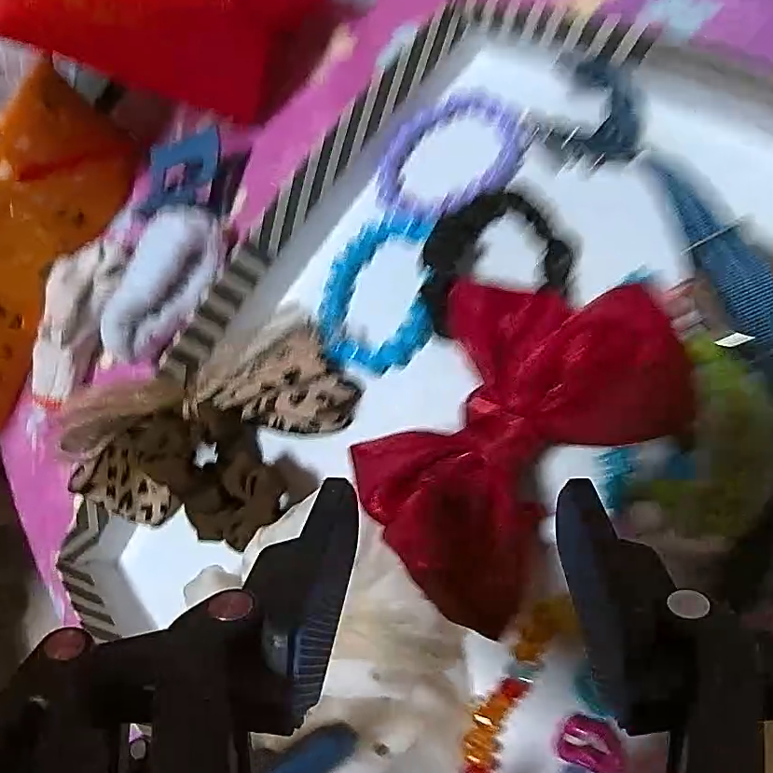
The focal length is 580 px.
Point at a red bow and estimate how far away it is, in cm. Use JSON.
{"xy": [605, 372], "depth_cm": 15.2}
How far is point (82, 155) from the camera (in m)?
0.31
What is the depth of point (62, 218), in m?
0.33
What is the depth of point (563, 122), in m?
0.22
